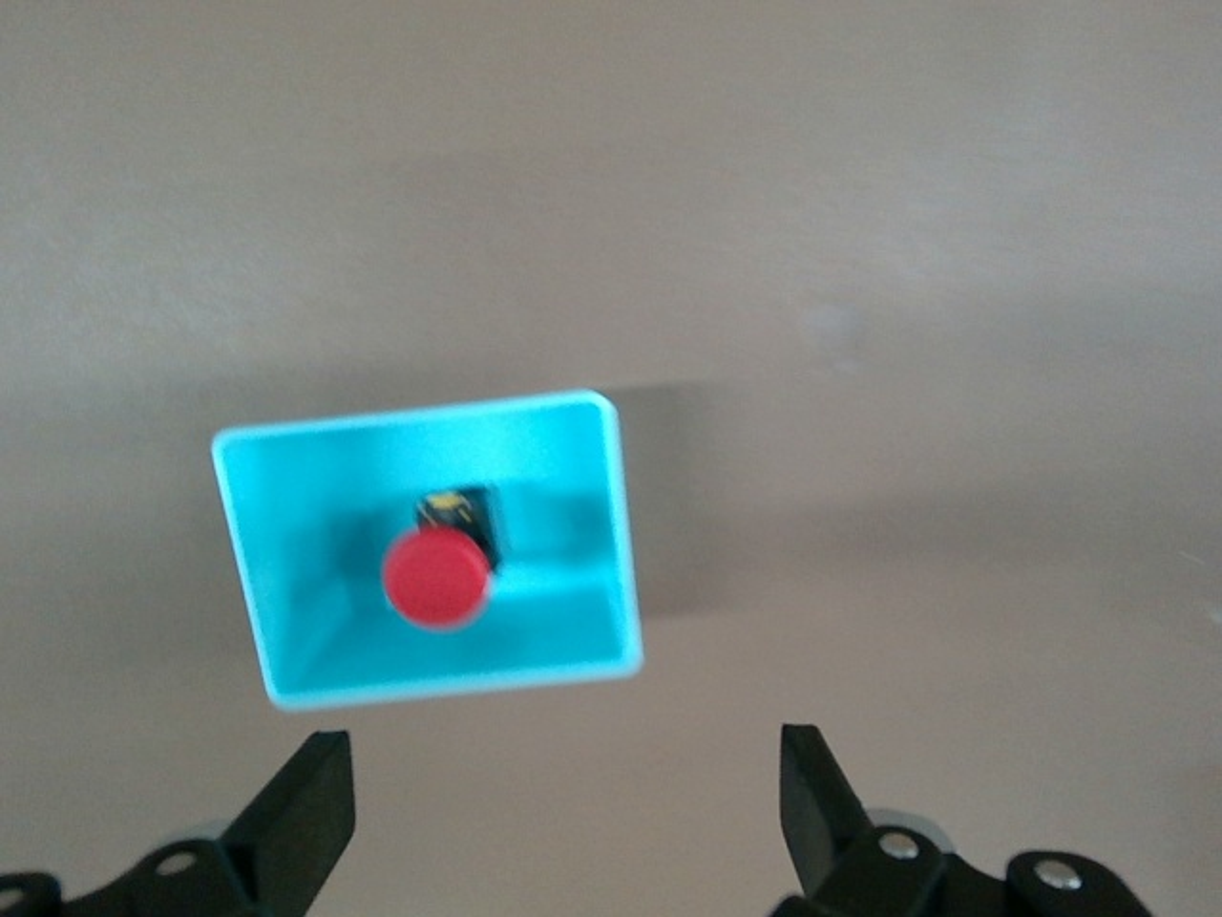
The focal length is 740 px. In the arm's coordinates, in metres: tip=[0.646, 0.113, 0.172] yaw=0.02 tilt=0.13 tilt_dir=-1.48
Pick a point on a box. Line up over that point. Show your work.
Box: at (575, 516)
Where the gripper would land: (590, 518)
Offset right in the image ≈ -0.007 m
Offset up in the image ≈ 0.000 m
Image right, in the arm's axes = (cos(yaw), sin(yaw)) = (cos(0.02), sin(0.02)) = (1.000, 0.020)
Image up, in the arm's axes = (-sin(yaw), cos(yaw)) = (-0.020, 1.000)
Move = offset right × image right + offset up × image up = -0.007 × (1.000, 0.020) + 0.000 × (-0.020, 1.000) = (-0.007, 0.000) m
Target = tip + move = (0.646, 0.113) + (-0.007, 0.000) = (0.639, 0.113) m
Length of the move = √((-0.007)² + 0.000²) = 0.007 m
Lined up before moving (within 0.02 m)? 0.007 < 0.02, so yes
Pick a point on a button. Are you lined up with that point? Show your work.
Button: at (438, 575)
Where the gripper would land: (590, 518)
Offset right in the image ≈ -0.052 m
Offset up in the image ≈ 0.002 m
Image right, in the arm's axes = (cos(yaw), sin(yaw)) = (cos(0.02), sin(0.02)) = (1.000, 0.020)
Image up, in the arm's axes = (-sin(yaw), cos(yaw)) = (-0.020, 1.000)
Move = offset right × image right + offset up × image up = -0.052 × (1.000, 0.020) + 0.002 × (-0.020, 1.000) = (-0.052, 0.001) m
Target = tip + move = (0.646, 0.113) + (-0.052, 0.001) = (0.594, 0.114) m
Length of the move = √((-0.052)² + 0.001²) = 0.052 m
Lined up (within 0.02 m)? 0.052 ≥ 0.02, so no
